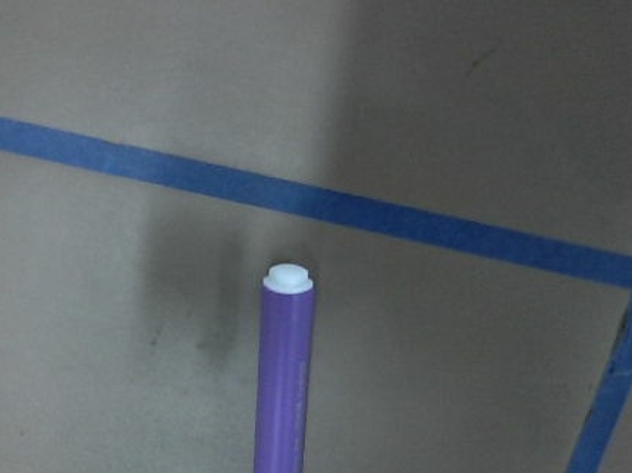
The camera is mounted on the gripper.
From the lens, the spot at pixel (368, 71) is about 0.20 m away.
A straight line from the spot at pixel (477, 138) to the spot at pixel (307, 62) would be 0.05 m long.
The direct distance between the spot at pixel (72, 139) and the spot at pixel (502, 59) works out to 0.13 m.
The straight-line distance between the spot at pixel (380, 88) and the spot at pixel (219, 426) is 0.12 m.
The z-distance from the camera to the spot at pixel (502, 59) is 0.20 m.
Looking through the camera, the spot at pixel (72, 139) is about 0.20 m away.
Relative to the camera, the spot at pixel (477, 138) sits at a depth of 0.20 m.
